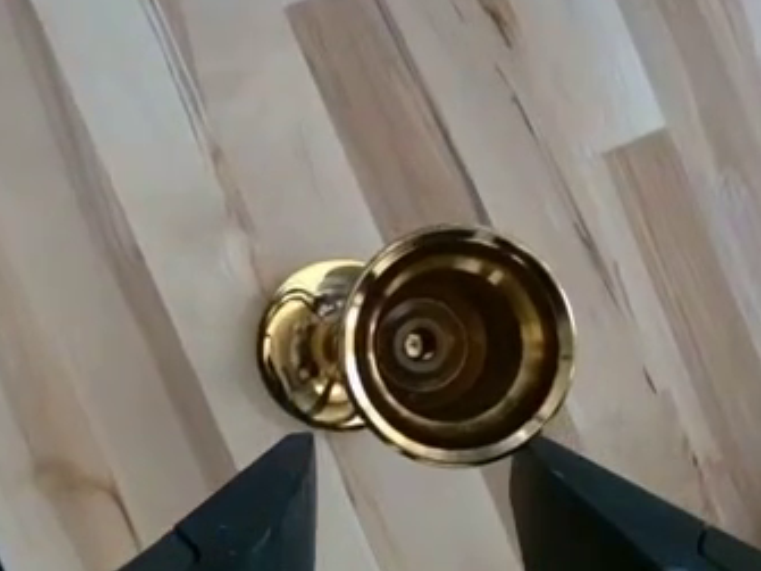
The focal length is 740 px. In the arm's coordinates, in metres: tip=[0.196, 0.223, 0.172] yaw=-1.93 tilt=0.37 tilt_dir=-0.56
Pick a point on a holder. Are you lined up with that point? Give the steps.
Holder: at (457, 344)
Where the gripper would land: (429, 458)
Offset right in the image ≈ 0.003 m
Offset up in the image ≈ 0.017 m
Image right, in the arm's axes = (cos(yaw), sin(yaw)) = (cos(-1.93), sin(-1.93)) = (-0.352, -0.936)
Image up, in the arm's axes = (-sin(yaw), cos(yaw)) = (0.936, -0.352)
Move = offset right · image right + offset up · image up = 0.003 · (-0.352, -0.936) + 0.017 · (0.936, -0.352) = (0.015, -0.009) m
Target = tip + move = (0.196, 0.223) + (0.015, -0.009) = (0.211, 0.214) m
Distance to move = √(0.015² + (-0.009)²) = 0.017 m
Lined up (within 0.02 m)? 0.017 < 0.02, so yes
